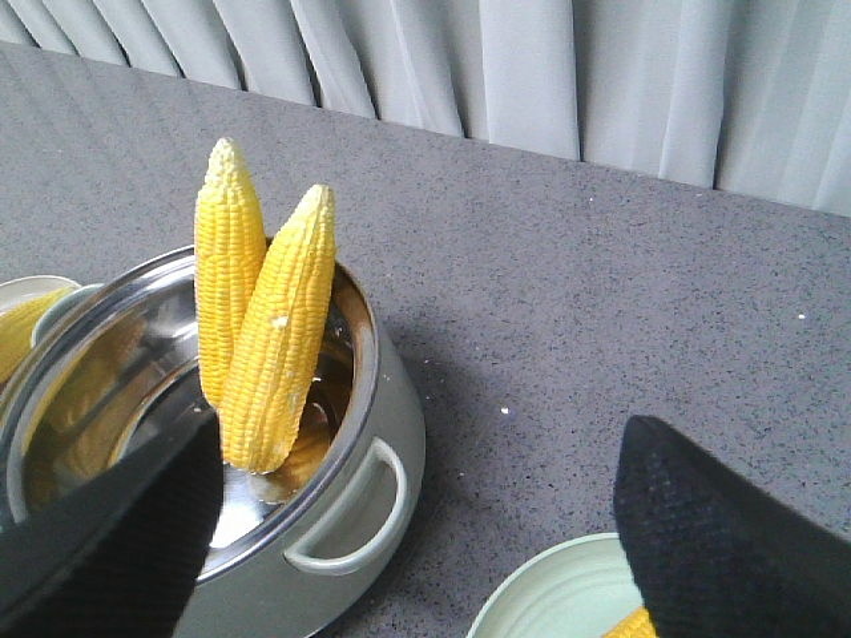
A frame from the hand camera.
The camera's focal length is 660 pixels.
Operator: Pushing the white plate at pixel x=575, y=590 from its right side in the image, would it travel toward the middle or the edge of the photo?
Robot: the middle
Operator: If the gripper is at the image centre, which way, left or right, must it move in the image to get away from the corn cob?
Robot: right
